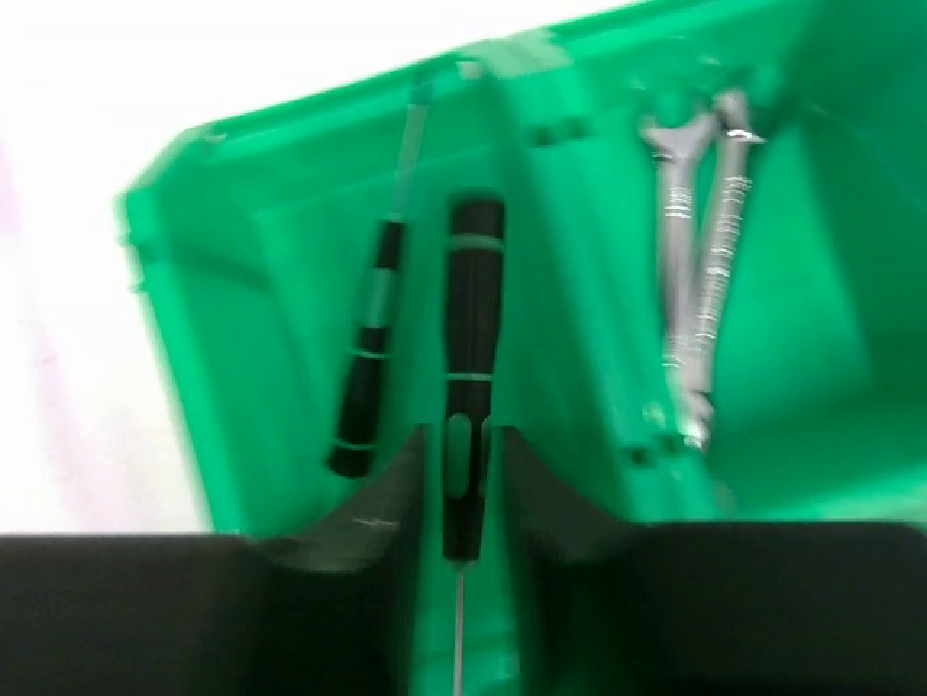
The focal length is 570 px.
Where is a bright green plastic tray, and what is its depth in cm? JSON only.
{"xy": [255, 213], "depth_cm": 22.3}
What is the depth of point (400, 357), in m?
0.224
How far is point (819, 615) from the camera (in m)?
0.031
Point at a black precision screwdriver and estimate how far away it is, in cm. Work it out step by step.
Position in the image: (362, 402)
Opposite edges: (346, 477), (424, 130)
Size in the image = sqrt((424 - 346)**2 + (477 - 130)**2) = 356 px
Actual size ~ 13.0 cm
Distance from the camera = focal length * actual size / size in the image = 570 * 13.0 / 356 = 20.8 cm
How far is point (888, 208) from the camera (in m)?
0.189
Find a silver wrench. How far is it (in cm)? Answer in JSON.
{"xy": [732, 181], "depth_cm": 22.0}
